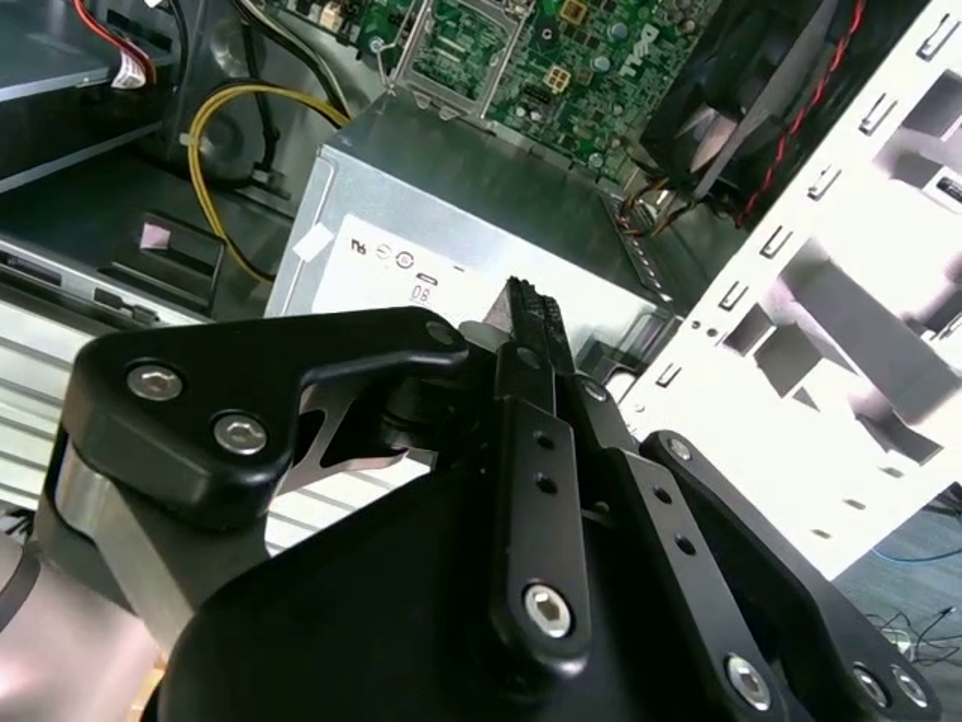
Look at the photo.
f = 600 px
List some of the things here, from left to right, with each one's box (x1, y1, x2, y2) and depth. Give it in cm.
1. open metal computer case: [0, 0, 962, 578]; 20.3 cm
2. red cable: [74, 0, 156, 84]; 24.6 cm
3. green motherboard: [350, 0, 723, 187]; 30.9 cm
4. black cooling fan: [642, 0, 926, 224]; 18.3 cm

